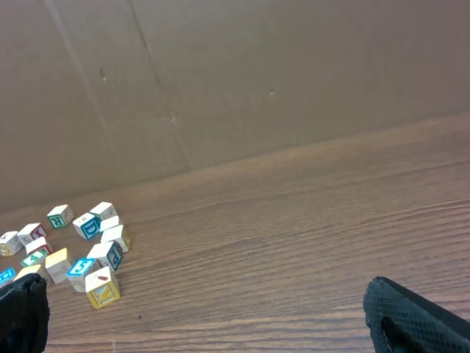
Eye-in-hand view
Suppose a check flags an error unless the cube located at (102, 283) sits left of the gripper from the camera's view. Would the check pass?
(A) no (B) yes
B

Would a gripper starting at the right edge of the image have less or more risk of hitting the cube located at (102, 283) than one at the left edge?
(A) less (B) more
A

